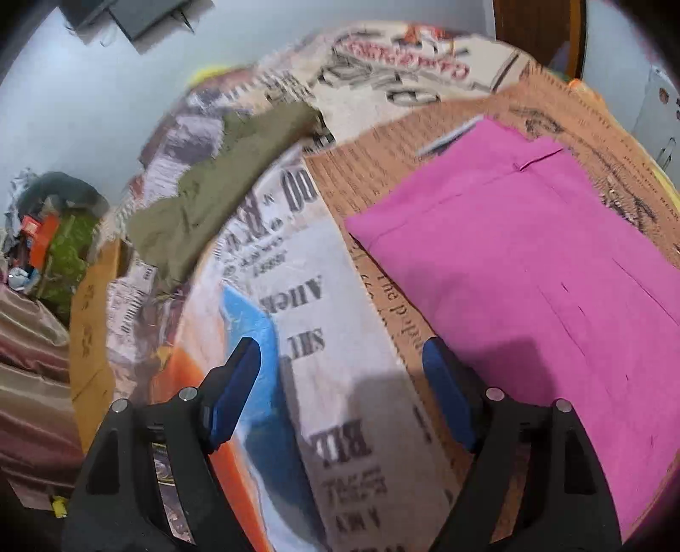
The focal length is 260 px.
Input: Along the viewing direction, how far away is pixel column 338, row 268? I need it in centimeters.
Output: around 16.8 cm
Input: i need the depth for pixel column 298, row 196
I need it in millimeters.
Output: around 239 mm
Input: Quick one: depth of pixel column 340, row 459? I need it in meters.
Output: around 0.096 m
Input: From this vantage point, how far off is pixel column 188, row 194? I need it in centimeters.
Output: around 32.4 cm
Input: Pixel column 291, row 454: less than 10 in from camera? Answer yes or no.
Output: yes
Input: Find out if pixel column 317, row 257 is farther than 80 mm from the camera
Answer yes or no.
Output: yes
